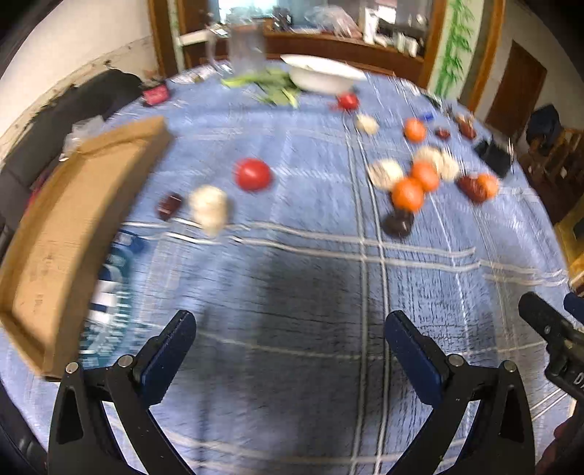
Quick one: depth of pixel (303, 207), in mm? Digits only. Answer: 182
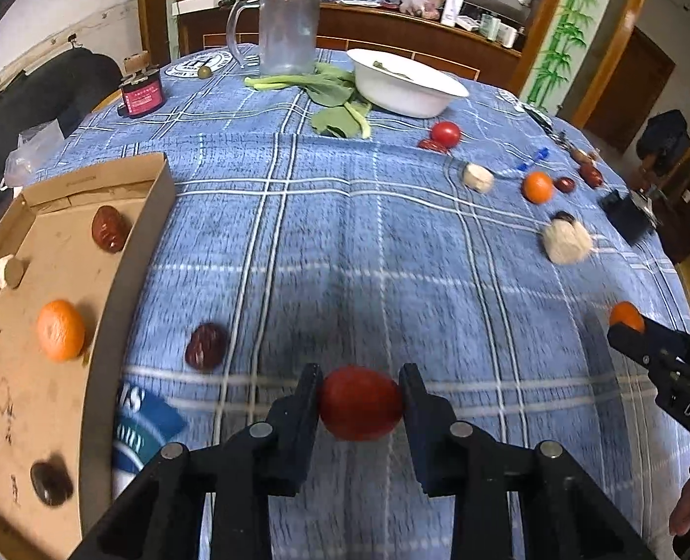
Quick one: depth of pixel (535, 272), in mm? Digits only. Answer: 205
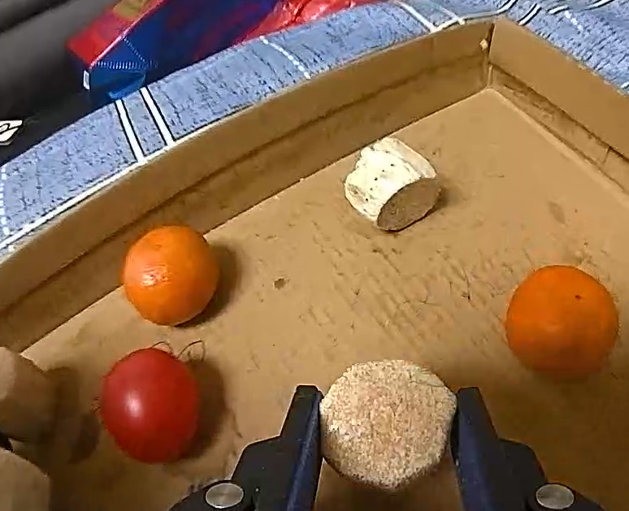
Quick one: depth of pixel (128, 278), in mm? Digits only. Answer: 153
